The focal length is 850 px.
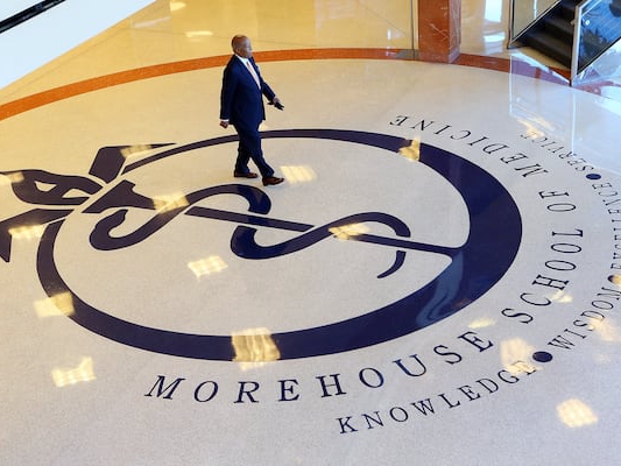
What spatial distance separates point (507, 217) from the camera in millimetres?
7257

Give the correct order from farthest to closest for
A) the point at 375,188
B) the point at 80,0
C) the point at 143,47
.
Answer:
the point at 143,47 > the point at 375,188 > the point at 80,0

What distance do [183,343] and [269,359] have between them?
2.18 feet

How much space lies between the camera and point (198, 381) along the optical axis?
18.6 ft

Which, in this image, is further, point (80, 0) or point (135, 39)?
point (135, 39)

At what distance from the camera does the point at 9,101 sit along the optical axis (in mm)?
10607

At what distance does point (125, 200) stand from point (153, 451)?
11.4 feet

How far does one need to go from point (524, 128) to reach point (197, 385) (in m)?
4.82

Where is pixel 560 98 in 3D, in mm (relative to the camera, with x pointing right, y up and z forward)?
(2790, 1499, 9471)

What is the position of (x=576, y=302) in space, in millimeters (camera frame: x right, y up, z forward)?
(1910, -499, 6115)

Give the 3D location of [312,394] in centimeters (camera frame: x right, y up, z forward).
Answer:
(1, -103, 546)

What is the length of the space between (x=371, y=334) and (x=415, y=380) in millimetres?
585

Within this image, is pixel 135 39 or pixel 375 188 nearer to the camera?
pixel 375 188

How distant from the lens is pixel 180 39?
1237 centimetres

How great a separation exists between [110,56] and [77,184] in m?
3.95

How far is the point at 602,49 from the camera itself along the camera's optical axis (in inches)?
384

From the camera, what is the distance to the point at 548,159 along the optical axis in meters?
8.15

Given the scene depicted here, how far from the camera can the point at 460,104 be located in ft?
31.1

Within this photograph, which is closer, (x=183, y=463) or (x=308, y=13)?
(x=183, y=463)

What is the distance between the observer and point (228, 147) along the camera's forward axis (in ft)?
29.4

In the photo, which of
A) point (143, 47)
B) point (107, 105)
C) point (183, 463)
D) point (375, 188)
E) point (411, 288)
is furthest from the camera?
point (143, 47)

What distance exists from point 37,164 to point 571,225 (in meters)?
5.39

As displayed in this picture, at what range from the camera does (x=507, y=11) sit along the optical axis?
40.5ft
